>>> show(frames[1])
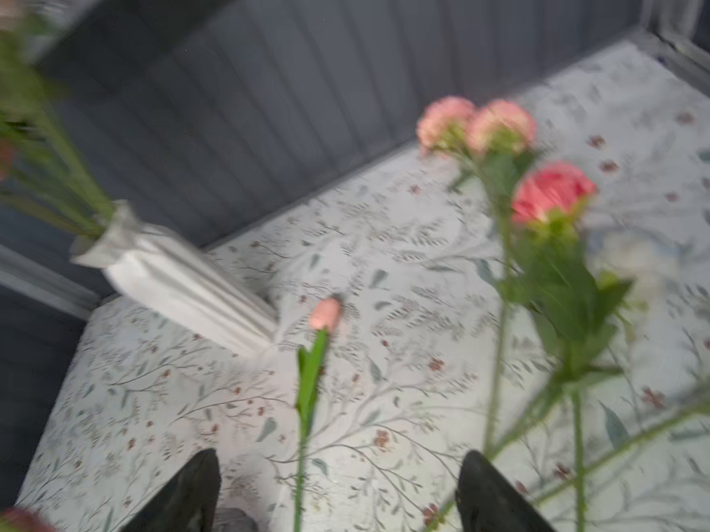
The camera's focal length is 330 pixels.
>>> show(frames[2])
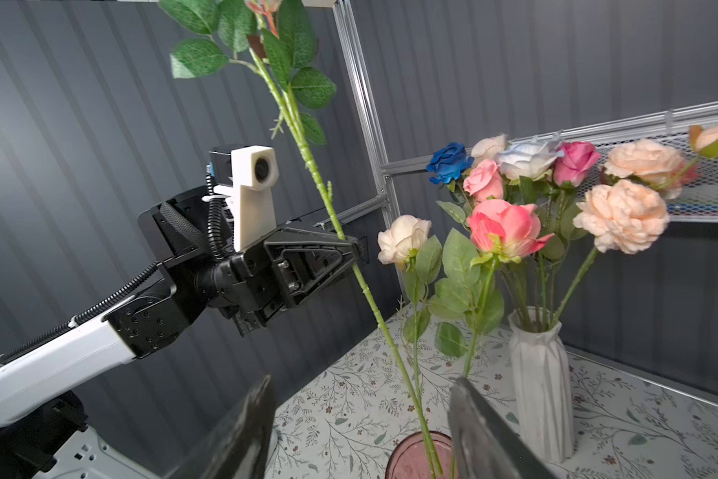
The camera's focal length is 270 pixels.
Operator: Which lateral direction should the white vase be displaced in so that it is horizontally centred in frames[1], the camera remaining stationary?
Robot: right
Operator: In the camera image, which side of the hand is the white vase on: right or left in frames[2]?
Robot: right
